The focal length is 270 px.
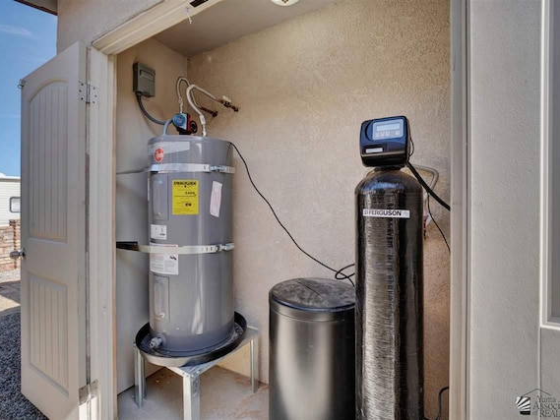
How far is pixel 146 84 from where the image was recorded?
5.98 ft

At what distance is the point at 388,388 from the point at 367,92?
1.40m

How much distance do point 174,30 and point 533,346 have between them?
233cm

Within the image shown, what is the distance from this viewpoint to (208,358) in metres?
1.47

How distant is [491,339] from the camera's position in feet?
1.98

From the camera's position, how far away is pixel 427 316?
4.44ft

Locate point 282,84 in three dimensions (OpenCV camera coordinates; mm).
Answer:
(16, -839, 1774)

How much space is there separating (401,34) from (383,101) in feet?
1.11

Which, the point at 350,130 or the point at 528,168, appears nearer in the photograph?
the point at 528,168

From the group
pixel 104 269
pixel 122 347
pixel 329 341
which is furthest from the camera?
pixel 122 347

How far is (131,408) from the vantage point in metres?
1.64

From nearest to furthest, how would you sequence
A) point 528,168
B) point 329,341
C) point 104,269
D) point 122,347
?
1. point 528,168
2. point 329,341
3. point 104,269
4. point 122,347

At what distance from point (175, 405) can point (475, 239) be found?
75.9 inches

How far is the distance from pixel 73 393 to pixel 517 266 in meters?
1.97

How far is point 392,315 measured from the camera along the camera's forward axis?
35.1 inches

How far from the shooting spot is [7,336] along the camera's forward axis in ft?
8.38

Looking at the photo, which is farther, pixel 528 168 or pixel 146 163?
pixel 146 163

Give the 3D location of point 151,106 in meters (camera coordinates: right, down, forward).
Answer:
(-0.95, -0.76, 1.94)

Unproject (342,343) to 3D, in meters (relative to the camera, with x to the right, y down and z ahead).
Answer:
(0.27, 0.58, 1.17)

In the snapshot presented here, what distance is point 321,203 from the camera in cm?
166

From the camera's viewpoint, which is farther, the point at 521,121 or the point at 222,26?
the point at 222,26

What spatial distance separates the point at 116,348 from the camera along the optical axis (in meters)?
1.61

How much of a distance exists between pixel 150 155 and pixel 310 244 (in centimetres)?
111
